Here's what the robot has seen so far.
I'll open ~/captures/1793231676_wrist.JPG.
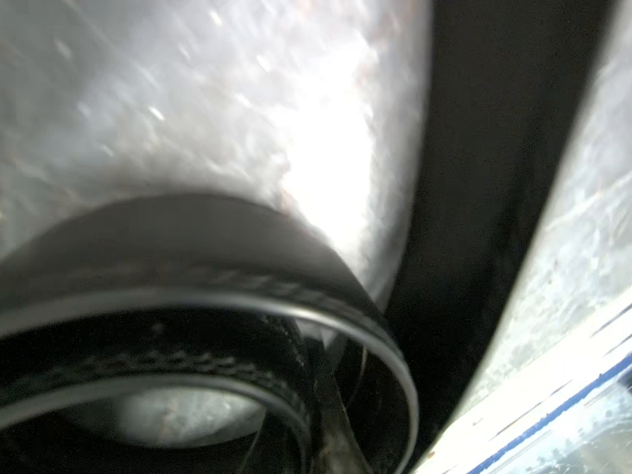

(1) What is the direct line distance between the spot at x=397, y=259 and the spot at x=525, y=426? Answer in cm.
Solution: 16.4 centimetres
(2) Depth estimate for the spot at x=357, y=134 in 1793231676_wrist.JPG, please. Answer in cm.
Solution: 6.6 centimetres
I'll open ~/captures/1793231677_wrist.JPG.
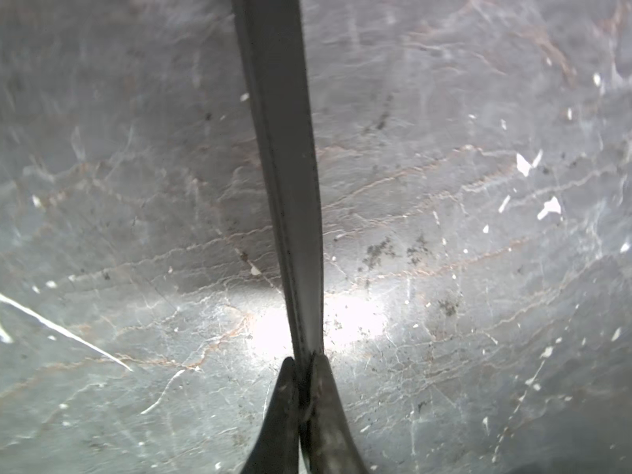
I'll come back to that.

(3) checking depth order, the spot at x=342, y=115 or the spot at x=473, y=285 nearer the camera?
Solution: The spot at x=342, y=115
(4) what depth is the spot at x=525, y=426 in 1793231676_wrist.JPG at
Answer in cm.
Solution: 16.9 centimetres
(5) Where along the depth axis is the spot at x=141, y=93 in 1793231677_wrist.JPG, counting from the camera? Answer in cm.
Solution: 9.9 centimetres
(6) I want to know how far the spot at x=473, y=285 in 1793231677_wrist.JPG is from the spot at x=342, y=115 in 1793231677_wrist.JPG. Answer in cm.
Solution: 9.6 centimetres
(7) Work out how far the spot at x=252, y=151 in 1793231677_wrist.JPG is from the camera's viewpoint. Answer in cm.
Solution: 10.8 centimetres
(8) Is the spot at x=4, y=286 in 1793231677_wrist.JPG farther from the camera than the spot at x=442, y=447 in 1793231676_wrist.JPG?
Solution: No
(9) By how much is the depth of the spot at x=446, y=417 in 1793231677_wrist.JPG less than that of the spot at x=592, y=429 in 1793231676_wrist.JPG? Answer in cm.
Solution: 5.2 centimetres
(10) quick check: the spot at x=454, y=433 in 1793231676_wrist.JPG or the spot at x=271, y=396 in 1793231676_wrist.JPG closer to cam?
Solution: The spot at x=271, y=396 in 1793231676_wrist.JPG
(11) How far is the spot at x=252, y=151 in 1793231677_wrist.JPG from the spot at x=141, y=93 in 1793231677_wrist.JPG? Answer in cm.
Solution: 4.7 centimetres
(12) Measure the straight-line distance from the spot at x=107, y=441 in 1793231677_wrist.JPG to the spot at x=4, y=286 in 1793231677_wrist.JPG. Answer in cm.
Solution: 8.5 centimetres
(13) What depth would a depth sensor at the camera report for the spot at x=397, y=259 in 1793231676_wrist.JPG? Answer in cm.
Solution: 8.7 centimetres
